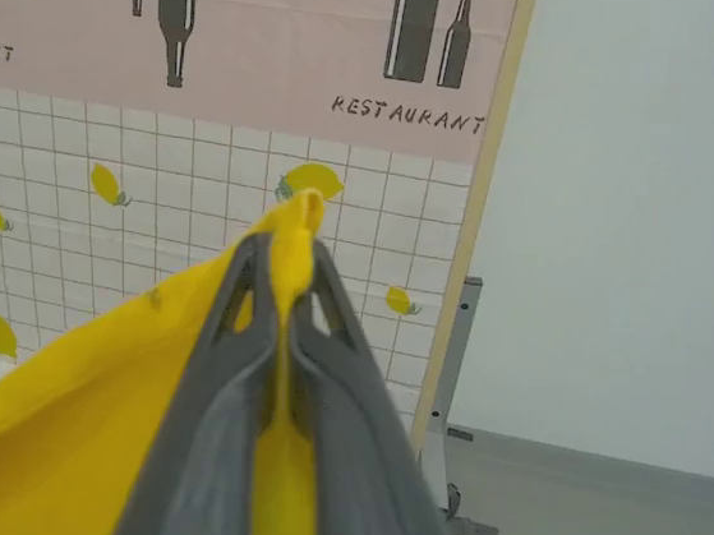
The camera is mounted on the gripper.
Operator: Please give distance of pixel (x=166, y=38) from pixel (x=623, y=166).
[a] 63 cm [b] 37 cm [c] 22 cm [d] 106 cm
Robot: a
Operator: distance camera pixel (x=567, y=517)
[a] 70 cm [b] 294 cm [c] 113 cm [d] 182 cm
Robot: c
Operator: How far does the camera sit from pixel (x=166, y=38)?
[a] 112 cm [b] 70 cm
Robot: b
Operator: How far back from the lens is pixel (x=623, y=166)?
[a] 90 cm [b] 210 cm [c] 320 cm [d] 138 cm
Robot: a
